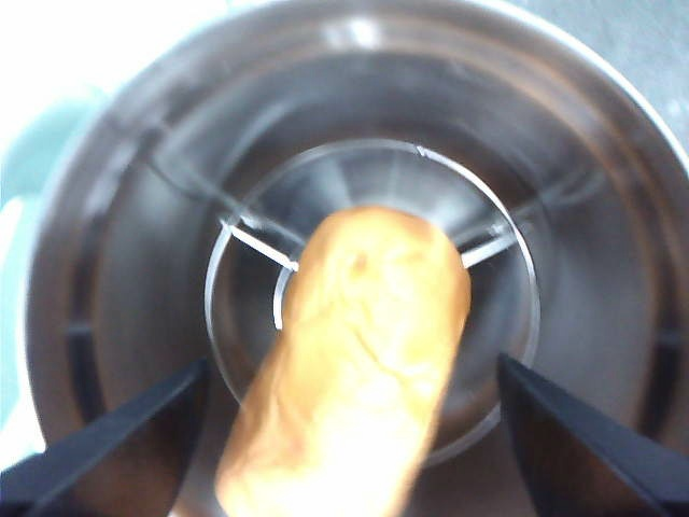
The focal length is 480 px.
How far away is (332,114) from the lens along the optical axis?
169 mm

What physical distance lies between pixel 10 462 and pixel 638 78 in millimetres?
319

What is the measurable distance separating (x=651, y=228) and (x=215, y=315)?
14.6cm

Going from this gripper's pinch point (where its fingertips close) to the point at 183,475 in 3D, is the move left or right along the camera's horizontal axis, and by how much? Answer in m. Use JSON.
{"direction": "left", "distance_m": 0.039}

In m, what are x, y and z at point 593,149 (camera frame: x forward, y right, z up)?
(0.129, 0.064, 0.029)

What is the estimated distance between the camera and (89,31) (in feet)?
0.801

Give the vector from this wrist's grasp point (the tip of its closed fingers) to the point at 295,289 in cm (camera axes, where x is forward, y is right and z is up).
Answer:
(0.7, -1.6, 2.1)

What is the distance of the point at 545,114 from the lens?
0.444ft

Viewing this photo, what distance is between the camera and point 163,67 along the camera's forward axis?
0.399ft

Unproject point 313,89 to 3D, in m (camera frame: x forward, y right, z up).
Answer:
(0.156, -0.013, 0.054)

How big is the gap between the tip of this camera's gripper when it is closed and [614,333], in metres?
0.071

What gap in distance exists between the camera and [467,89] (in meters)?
0.145

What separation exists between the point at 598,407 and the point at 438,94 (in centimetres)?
10.2

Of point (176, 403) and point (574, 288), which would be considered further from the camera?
point (574, 288)

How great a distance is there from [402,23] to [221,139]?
0.065 m

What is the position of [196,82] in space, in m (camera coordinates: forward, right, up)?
(0.132, -0.042, 0.047)

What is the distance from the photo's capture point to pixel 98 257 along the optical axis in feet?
0.427

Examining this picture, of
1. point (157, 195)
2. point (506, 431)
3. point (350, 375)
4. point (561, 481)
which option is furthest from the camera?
point (506, 431)

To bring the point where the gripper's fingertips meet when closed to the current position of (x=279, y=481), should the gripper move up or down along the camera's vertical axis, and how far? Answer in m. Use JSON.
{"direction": "down", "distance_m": 0.022}

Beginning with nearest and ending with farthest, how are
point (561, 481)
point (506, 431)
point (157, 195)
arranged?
point (561, 481) < point (157, 195) < point (506, 431)

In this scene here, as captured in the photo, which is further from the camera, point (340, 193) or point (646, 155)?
point (340, 193)

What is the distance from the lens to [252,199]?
190 mm

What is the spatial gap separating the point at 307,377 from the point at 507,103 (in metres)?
0.095

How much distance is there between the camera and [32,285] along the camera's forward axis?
0.370 ft

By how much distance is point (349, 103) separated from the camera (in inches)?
6.48

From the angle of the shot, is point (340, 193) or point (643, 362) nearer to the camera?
point (643, 362)
